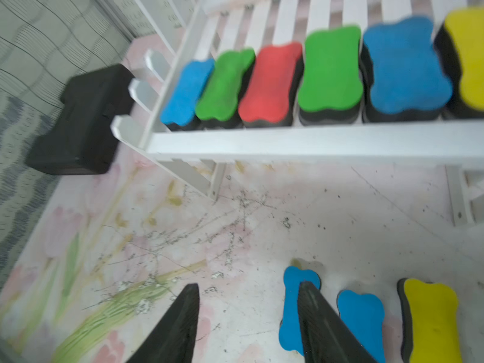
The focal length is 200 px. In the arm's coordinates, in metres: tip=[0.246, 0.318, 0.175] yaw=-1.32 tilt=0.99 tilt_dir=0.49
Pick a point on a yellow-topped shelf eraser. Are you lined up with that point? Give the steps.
Yellow-topped shelf eraser: at (429, 301)
Going straight down, the gripper lands at: (295, 293)
Error right in the picture ≈ 0.116 m
Error up in the picture ≈ -0.005 m
Picture right, in the arm's axes = (cos(yaw), sin(yaw)) = (cos(-1.32), sin(-1.32)) = (0.248, -0.969)
Picture up, in the arm's axes = (-sin(yaw), cos(yaw)) = (0.969, 0.248)
Move = error right × picture right + error up × picture up = 0.116 × (0.248, -0.969) + (-0.005) × (0.969, 0.248) = (0.024, -0.114) m
Target = tip + move = (0.246, 0.318) + (0.024, -0.114) = (0.270, 0.204) m
Distance to move = √(0.024² + (-0.114)²) = 0.116 m
Lined up (within 0.02 m)? 0.116 ≥ 0.02, so no
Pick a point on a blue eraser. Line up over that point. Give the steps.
Blue eraser: at (294, 275)
Going straight down, the gripper lands at: (295, 293)
Error right in the picture ≈ 0.004 m
Error up in the picture ≈ 0.016 m
Picture right, in the arm's axes = (cos(yaw), sin(yaw)) = (cos(-1.32), sin(-1.32)) = (0.248, -0.969)
Picture up, in the arm's axes = (-sin(yaw), cos(yaw)) = (0.969, 0.248)
Move = error right × picture right + error up × picture up = 0.004 × (0.248, -0.969) + 0.016 × (0.969, 0.248) = (0.016, 0.000) m
Target = tip + move = (0.246, 0.318) + (0.016, 0.000) = (0.262, 0.318) m
Distance to move = √(0.016² + 0.000²) = 0.016 m
Lined up to begin with (within 0.02 m)? 0.016 < 0.02, so yes
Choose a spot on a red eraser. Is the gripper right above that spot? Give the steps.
Red eraser: at (266, 105)
Going straight down, the gripper lands at: (295, 293)
Error right in the picture ≈ 0.013 m, after correcting for the viewing angle (in raw pixels, the point is left of the landing spot)
Error up in the picture ≈ 0.109 m
Picture right, in the arm's axes = (cos(yaw), sin(yaw)) = (cos(-1.32), sin(-1.32)) = (0.248, -0.969)
Picture up, in the arm's axes = (-sin(yaw), cos(yaw)) = (0.969, 0.248)
Move = error right × picture right + error up × picture up = 0.013 × (0.248, -0.969) + 0.109 × (0.969, 0.248) = (0.109, 0.014) m
Target = tip + move = (0.246, 0.318) + (0.109, 0.014) = (0.355, 0.332) m
Distance to move = √(0.109² + 0.014²) = 0.110 m
Lined up (within 0.02 m)? 0.110 ≥ 0.02, so no
